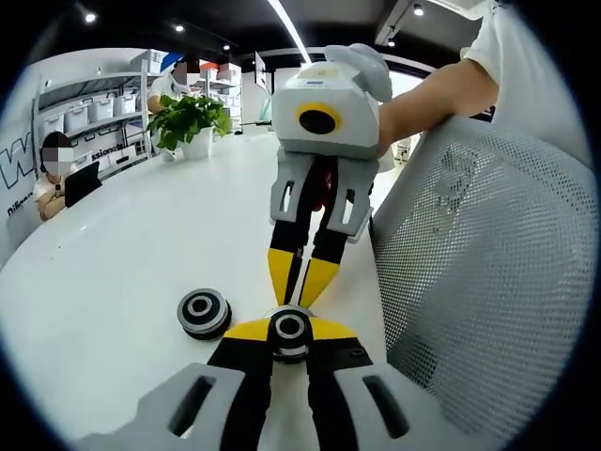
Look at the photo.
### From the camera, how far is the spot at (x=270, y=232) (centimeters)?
25.5 centimeters

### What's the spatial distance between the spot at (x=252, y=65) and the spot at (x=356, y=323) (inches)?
258.5 inches

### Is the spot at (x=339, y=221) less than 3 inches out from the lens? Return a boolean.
False

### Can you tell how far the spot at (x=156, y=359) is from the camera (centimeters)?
10.0 centimeters

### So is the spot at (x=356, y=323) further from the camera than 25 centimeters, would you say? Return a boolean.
False

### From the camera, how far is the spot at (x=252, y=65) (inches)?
169.0 inches

